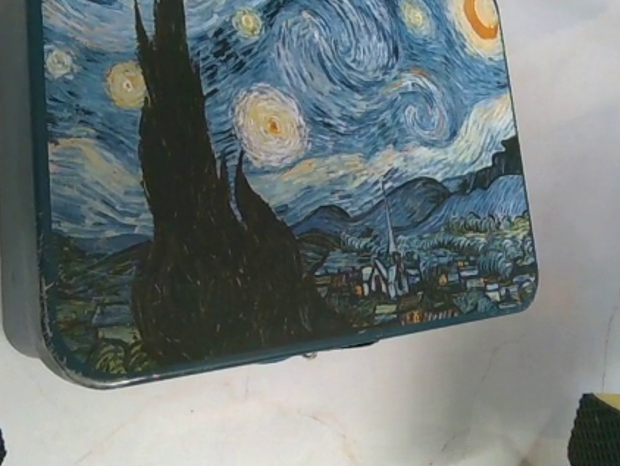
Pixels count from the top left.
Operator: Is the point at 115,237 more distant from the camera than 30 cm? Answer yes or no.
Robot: no
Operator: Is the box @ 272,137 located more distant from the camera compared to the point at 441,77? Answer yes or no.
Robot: no
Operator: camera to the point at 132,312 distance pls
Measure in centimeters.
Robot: 12.7 cm
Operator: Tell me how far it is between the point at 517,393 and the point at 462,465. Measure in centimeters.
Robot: 5.7 cm
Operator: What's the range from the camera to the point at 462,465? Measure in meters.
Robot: 0.289 m
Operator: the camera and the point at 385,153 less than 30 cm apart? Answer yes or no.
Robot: yes
